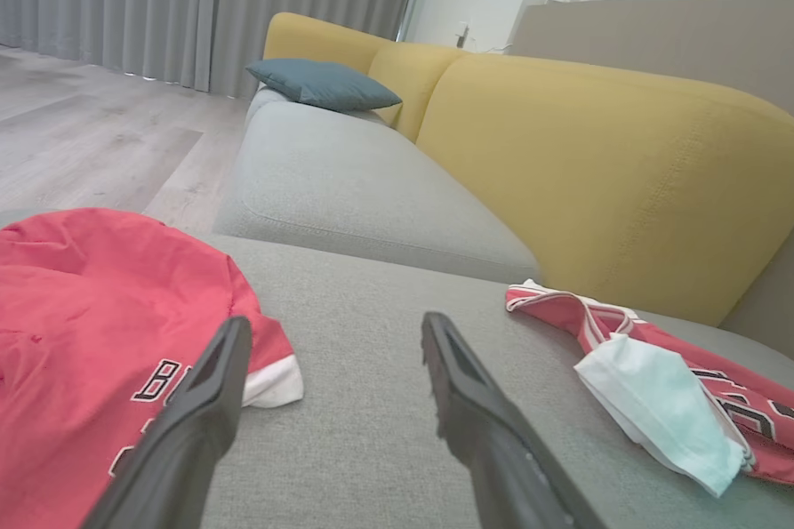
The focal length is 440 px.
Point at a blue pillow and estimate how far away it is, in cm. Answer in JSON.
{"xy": [323, 85], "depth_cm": 160.0}
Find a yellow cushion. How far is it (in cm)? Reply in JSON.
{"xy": [639, 170], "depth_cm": 65.1}
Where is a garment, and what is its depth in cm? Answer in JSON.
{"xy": [7, 343], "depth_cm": 20.7}
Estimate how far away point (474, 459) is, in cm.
7.8
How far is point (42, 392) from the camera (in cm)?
18.4
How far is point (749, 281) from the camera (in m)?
0.715
